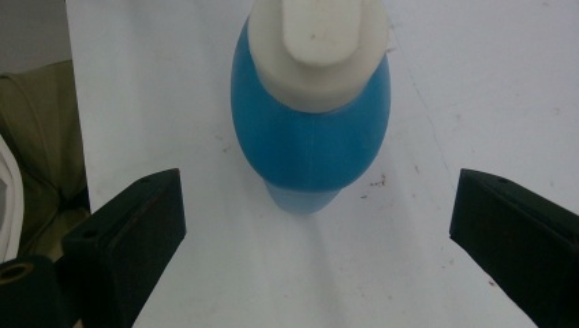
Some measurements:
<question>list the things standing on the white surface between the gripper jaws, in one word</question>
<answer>bottle</answer>
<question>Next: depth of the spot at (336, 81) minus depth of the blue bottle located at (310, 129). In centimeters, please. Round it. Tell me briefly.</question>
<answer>Something like -2 centimeters.</answer>
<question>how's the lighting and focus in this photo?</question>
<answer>the light is soft and a bit dim, and the picture looks slightly blurry.</answer>
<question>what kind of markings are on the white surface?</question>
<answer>it has small reddish-brown specks and some faint scratch-like lines.</answer>
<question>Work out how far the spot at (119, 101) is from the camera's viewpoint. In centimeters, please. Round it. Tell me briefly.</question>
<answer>Close to 27 centimeters.</answer>
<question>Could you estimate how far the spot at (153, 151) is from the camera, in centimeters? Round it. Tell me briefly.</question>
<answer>Roughly 26 centimeters.</answer>
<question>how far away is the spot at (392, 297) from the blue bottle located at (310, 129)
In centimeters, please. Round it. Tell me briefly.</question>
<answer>Around 20 centimeters.</answer>
